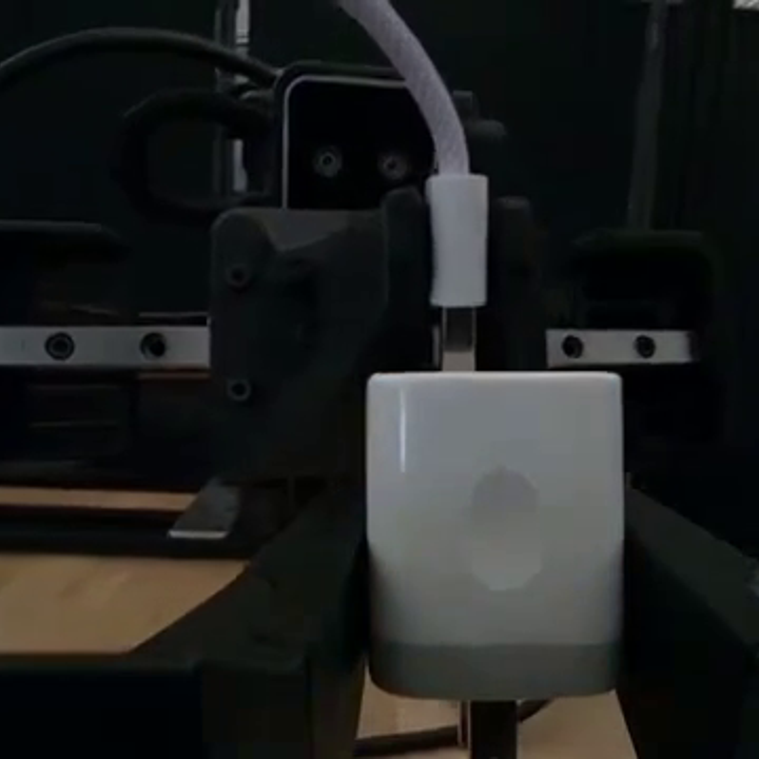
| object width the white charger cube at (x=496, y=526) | 1.2 in |
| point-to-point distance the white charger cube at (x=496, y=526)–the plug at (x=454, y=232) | 1.7 in |
